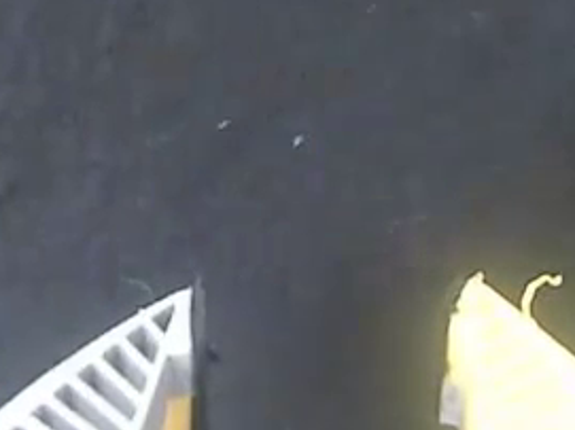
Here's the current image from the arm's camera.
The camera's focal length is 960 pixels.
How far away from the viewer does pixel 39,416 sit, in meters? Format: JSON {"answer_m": 0.102}
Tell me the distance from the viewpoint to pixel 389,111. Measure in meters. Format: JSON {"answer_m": 0.211}
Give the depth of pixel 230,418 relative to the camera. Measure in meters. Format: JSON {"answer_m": 0.187}
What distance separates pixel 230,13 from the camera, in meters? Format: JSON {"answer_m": 0.213}
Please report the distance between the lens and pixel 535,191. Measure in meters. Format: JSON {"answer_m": 0.210}
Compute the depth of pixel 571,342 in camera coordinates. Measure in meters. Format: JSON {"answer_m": 0.200}
